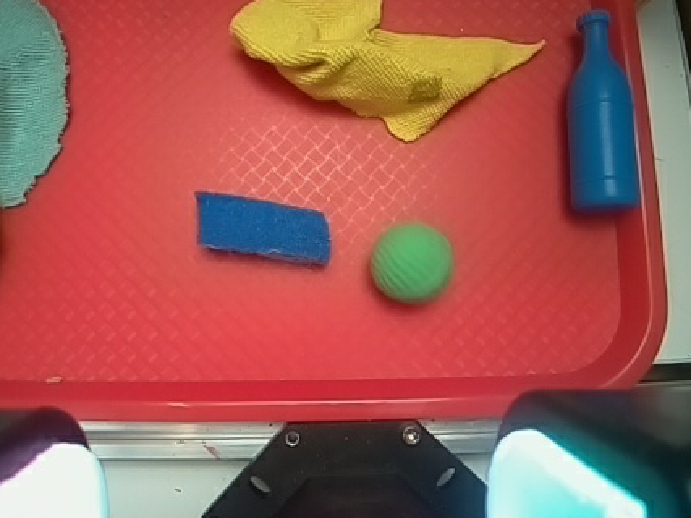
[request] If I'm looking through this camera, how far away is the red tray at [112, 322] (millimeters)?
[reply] approximately 280 millimeters
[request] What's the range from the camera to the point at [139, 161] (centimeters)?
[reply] approximately 28.8 centimeters
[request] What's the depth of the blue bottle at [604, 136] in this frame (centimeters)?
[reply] approximately 28.9 centimeters
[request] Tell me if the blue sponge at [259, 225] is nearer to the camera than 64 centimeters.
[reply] yes
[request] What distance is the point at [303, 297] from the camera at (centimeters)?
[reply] approximately 29.2 centimeters
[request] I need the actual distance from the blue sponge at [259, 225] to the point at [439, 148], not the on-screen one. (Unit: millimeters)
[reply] approximately 110 millimeters
